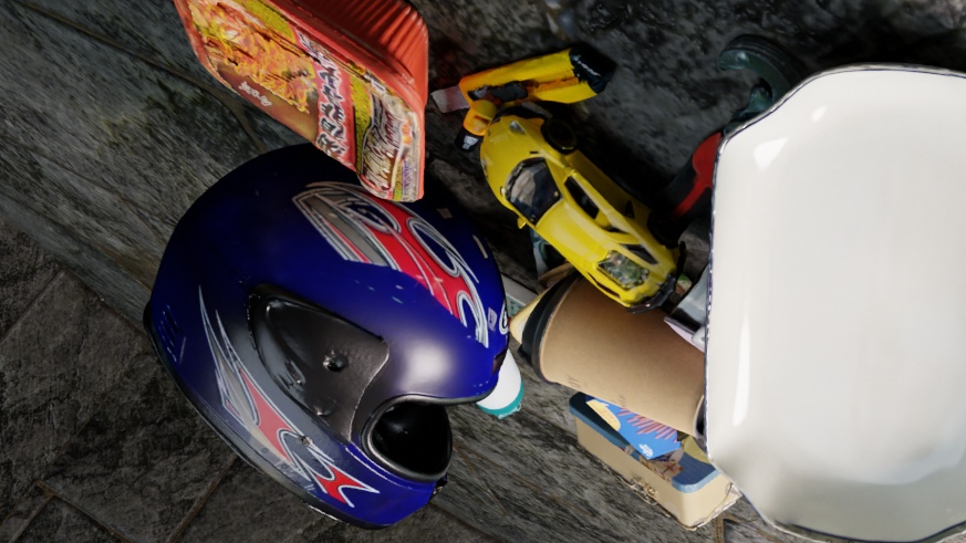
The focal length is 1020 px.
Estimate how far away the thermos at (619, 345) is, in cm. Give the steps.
Edges: (516, 315), (702, 399)
True size parallel to the image plane ≈ 14.2 cm
Size in the image = √((702 − 516)² + (399 − 315)²) = 204 px
Distance = focal length × true size ÷ size in the image = 1020 × 14.2 ÷ 204 = 71.0 cm
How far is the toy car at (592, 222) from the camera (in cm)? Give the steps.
Edges: (489, 125), (670, 294)
True size parallel to the image plane ≈ 15.6 cm
Size in the image = √((670 − 489)² + (294 − 125)²) = 248 px
Distance = focal length × true size ÷ size in the image = 1020 × 15.6 ÷ 248 = 64.2 cm
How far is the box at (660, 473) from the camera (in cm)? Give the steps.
Edges: (574, 394), (727, 509)
True size parallel to the image plane ≈ 17.3 cm
Size in the image = √((727 − 574)² + (509 − 394)²) = 191 px
Distance = focal length × true size ÷ size in the image = 1020 × 17.3 ÷ 191 = 92.4 cm
